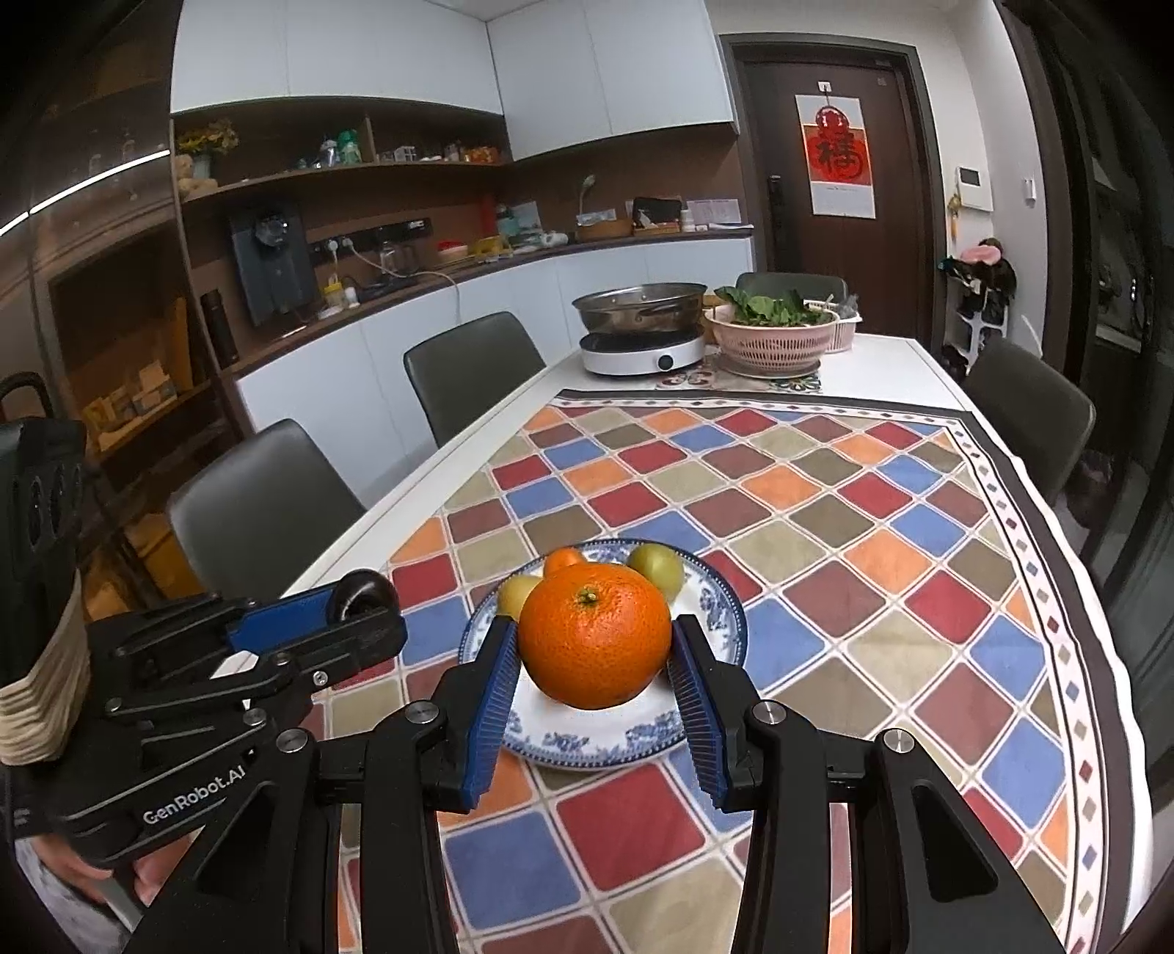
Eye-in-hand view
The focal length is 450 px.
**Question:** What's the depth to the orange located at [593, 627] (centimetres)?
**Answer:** The camera is separated from the orange located at [593, 627] by 10.4 cm.

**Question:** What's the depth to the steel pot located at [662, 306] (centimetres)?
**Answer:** The camera is separated from the steel pot located at [662, 306] by 69.4 cm.

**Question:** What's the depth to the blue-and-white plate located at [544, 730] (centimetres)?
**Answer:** The camera is separated from the blue-and-white plate located at [544, 730] by 26.8 cm.

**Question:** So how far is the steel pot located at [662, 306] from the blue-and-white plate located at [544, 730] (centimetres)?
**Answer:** As the crow flies, the steel pot located at [662, 306] to the blue-and-white plate located at [544, 730] is 65.6 cm.

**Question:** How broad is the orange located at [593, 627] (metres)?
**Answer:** A grasp on the orange located at [593, 627] requires a jaw opening of about 0.039 m.

